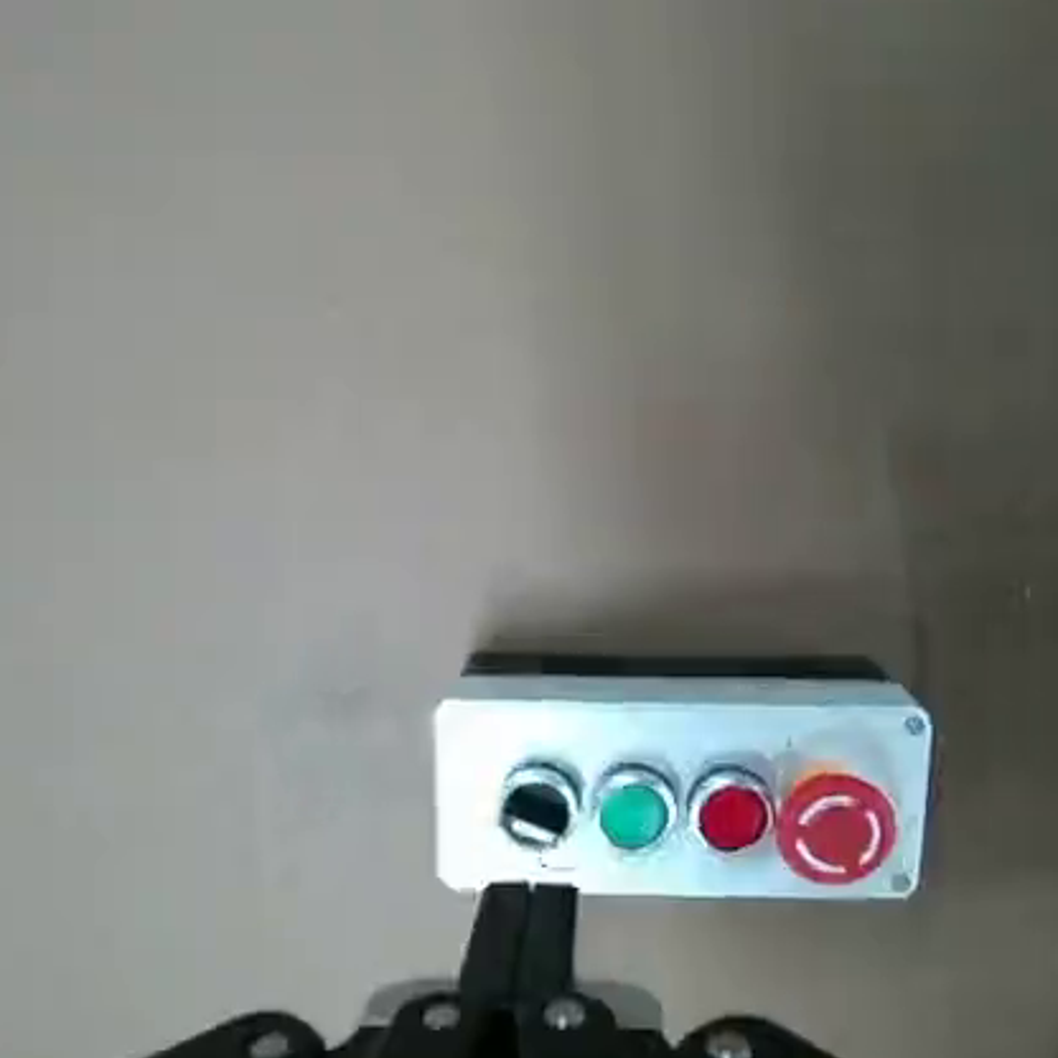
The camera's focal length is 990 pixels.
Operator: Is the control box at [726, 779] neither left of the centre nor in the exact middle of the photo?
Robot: yes
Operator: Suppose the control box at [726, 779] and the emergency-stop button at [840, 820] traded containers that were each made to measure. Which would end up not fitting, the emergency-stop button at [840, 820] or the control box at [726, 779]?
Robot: the control box
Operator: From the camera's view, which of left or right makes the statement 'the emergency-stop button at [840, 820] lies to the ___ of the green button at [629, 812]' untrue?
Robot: left
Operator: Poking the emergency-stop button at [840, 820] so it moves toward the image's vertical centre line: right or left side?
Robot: right
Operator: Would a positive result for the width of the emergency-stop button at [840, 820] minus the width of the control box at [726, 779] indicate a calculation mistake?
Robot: yes
